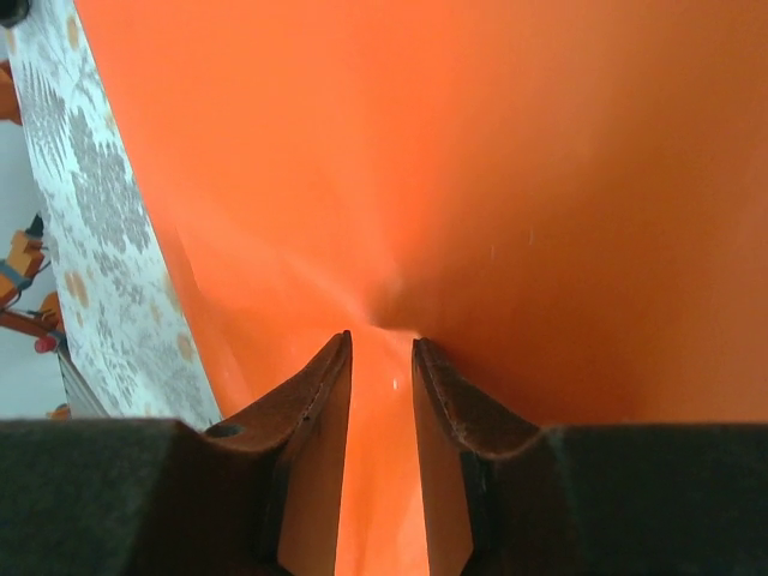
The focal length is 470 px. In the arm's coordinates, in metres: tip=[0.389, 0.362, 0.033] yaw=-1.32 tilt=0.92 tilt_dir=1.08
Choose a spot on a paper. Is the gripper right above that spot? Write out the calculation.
Paper: at (480, 144)
Going straight down, the gripper lands at: (399, 338)
Offset right in the image: about 0.027 m
Offset up in the image: about 0.061 m
Image right, in the arm's axes = (cos(yaw), sin(yaw)) = (cos(-1.32), sin(-1.32)) = (0.248, -0.969)
Image up, in the arm's axes = (-sin(yaw), cos(yaw)) = (0.969, 0.248)
Move = offset right * image right + offset up * image up = 0.027 * (0.248, -0.969) + 0.061 * (0.969, 0.248) = (0.066, -0.011) m
Target = tip + move = (0.389, 0.362) + (0.066, -0.011) = (0.455, 0.351) m
Length of the move = sqrt(0.066^2 + (-0.011)^2) = 0.067 m
Lined up (within 0.02 m)? 0.067 >= 0.02, so no
